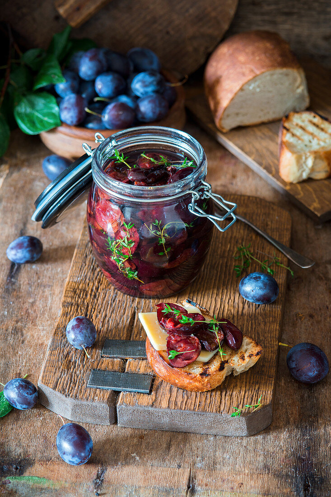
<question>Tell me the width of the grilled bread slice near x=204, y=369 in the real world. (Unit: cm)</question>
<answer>About 9.0 centimetres across.</answer>
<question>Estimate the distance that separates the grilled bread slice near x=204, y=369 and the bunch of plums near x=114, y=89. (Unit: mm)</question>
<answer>That's roughly 388 millimetres.</answer>
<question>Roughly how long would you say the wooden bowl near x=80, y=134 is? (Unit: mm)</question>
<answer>It comes to about 171 millimetres.</answer>
